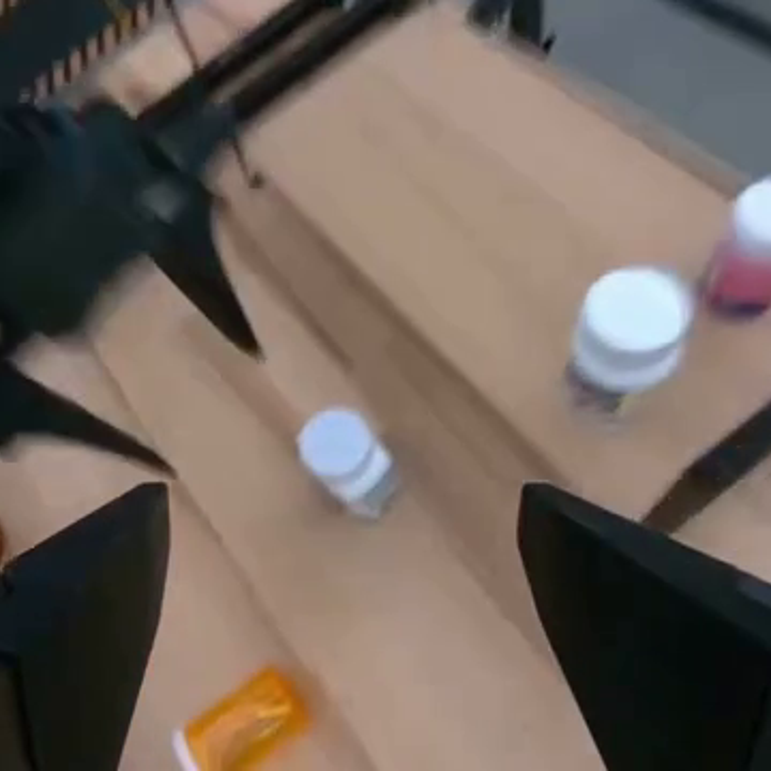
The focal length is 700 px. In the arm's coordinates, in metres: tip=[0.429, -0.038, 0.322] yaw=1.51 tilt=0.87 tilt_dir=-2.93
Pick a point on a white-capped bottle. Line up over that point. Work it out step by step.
White-capped bottle: pixel (345, 457)
Going straight down, the gripper lands at: (477, 676)
Offset right in the picture ≈ -0.050 m
Offset up in the picture ≈ 0.102 m
Picture right, in the arm's axes = (cos(yaw), sin(yaw)) = (cos(1.51), sin(1.51)) = (0.061, 0.998)
Picture up, in the arm's axes = (-sin(yaw), cos(yaw)) = (-0.998, 0.061)
Move = offset right × picture right + offset up × picture up = -0.050 × (0.061, 0.998) + 0.102 × (-0.998, 0.061) = (-0.105, -0.044) m
New position = tip + move = (0.429, -0.038) + (-0.105, -0.044) = (0.324, -0.082) m
Length of the move = √((-0.105)² + (-0.044)²) = 0.114 m
Lined up before moving (within 0.02 m)? 0.114 ≥ 0.02, so no
